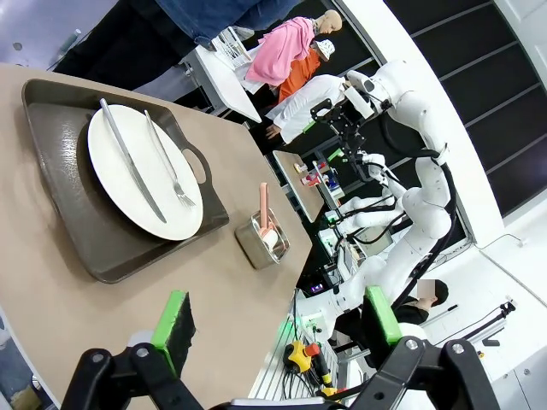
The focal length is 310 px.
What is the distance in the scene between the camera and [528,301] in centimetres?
247.9

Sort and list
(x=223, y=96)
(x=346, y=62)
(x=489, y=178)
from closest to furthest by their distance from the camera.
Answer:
(x=223, y=96) → (x=489, y=178) → (x=346, y=62)

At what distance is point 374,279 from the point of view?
104.1 cm

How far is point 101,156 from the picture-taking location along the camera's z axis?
0.382 metres

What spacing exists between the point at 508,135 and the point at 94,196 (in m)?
5.480

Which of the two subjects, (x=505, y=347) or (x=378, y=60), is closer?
(x=505, y=347)

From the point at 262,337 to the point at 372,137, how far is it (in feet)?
15.921

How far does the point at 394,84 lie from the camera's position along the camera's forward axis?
67.1 centimetres

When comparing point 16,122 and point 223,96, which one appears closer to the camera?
point 16,122

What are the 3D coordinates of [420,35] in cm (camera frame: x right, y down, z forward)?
(230.4, -273.2, 395.1)

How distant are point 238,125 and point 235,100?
1.285 feet

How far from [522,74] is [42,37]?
6057 millimetres

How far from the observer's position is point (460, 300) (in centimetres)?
341.5

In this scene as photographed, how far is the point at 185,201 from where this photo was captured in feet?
1.772

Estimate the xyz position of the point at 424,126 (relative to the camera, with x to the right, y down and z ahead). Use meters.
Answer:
(0.366, -0.200, 0.672)

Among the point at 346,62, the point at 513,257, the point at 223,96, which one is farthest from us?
the point at 346,62

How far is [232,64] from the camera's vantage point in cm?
184.6

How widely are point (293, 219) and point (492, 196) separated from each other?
4.539 metres

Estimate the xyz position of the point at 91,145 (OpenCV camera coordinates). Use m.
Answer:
(-0.245, -0.087, 0.364)

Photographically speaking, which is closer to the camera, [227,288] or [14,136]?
[14,136]

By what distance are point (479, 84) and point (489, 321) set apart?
4718mm

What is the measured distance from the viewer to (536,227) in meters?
3.442

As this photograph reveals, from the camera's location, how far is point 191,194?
0.563m
